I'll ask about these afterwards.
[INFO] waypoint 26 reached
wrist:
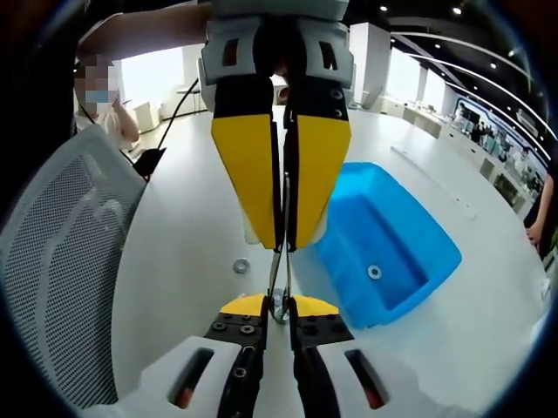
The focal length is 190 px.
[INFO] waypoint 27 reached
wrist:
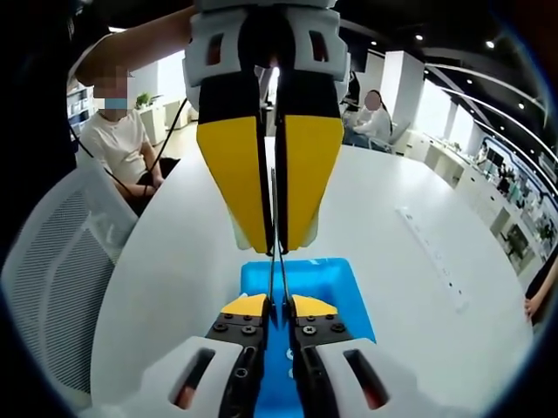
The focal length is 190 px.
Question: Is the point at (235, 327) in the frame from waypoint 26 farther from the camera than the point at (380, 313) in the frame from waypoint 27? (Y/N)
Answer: N

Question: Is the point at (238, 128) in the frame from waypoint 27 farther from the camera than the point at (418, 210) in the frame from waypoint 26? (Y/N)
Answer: N

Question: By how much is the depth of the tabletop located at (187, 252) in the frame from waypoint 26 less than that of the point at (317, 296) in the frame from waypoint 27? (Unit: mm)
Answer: 43 mm

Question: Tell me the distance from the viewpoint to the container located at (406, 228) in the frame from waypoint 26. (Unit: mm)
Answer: ~178 mm

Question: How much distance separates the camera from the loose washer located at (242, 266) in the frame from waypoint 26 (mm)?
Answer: ~164 mm

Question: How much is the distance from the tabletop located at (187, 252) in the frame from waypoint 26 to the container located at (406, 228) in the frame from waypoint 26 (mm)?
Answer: ~242 mm

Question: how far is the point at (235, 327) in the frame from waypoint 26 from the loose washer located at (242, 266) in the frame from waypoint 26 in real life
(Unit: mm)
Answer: ~97 mm

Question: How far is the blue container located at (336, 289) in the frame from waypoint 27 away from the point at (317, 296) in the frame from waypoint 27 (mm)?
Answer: ~25 mm

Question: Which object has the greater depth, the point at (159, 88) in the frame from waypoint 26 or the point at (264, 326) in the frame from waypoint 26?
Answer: the point at (159, 88) in the frame from waypoint 26

